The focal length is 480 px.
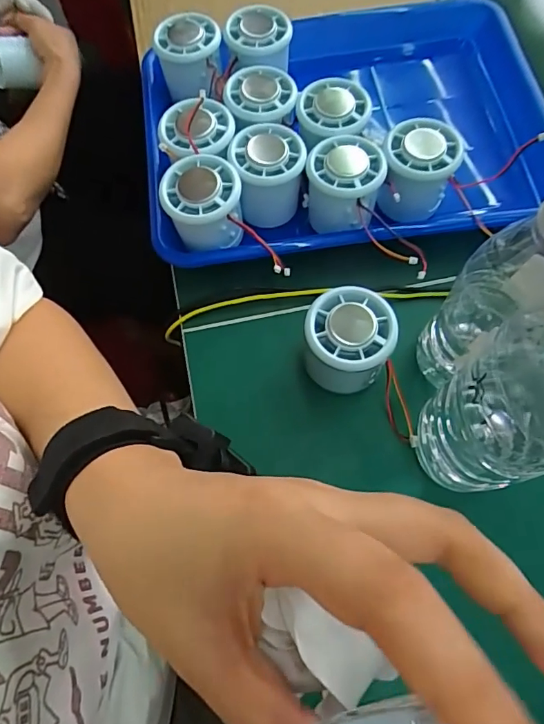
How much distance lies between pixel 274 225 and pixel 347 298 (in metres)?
0.12

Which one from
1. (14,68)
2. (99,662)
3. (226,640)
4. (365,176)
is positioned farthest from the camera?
(14,68)

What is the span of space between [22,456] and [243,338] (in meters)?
0.18

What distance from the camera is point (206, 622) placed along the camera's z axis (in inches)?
5.56

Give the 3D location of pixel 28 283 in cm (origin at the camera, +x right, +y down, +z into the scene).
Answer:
(-15.4, -4.9, 30.6)

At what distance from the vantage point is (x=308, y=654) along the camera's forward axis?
0.14 meters

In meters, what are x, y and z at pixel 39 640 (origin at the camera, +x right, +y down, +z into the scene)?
(-0.114, 0.136, 0.236)

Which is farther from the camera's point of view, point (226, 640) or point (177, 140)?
point (177, 140)

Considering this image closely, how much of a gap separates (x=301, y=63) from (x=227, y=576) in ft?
1.55

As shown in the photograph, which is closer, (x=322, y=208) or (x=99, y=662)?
(x=99, y=662)

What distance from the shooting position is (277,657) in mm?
152

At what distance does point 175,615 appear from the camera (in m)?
0.14

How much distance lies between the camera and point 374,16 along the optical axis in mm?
432

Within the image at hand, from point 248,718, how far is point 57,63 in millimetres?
608

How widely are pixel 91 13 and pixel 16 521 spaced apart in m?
1.17

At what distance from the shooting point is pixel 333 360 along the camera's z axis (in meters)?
0.30

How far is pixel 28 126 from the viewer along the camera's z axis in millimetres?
475

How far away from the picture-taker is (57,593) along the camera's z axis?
0.27m

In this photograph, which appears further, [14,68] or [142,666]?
[14,68]

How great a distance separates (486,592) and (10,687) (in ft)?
0.65

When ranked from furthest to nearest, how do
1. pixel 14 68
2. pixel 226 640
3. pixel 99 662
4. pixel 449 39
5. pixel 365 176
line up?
pixel 14 68 > pixel 449 39 > pixel 365 176 > pixel 99 662 > pixel 226 640

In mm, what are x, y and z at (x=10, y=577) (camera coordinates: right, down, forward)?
(-120, 99, 223)

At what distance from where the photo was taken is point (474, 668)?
9.7 centimetres
